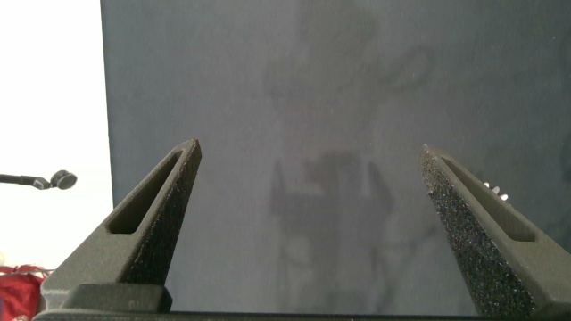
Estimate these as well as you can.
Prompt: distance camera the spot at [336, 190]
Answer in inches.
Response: around 12.7 inches

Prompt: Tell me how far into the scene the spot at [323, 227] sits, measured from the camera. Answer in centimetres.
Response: around 32.7 centimetres

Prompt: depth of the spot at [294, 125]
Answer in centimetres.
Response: around 32.8 centimetres

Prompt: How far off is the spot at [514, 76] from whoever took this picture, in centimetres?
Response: around 28.8 centimetres

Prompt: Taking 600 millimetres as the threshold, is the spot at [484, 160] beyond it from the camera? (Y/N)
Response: N

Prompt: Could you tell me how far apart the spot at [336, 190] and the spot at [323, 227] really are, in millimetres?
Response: around 45 millimetres

